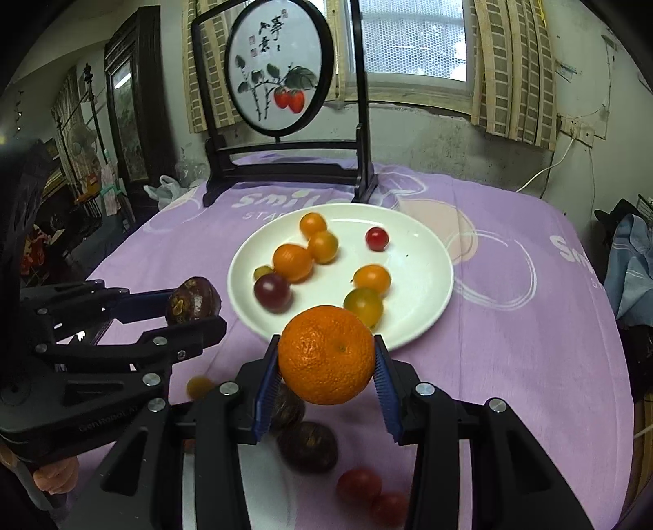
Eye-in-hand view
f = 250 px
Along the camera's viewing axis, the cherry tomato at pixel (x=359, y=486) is 13 centimeters out.
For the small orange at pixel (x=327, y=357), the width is 4 centimeters.
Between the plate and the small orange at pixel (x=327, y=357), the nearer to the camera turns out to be the small orange.
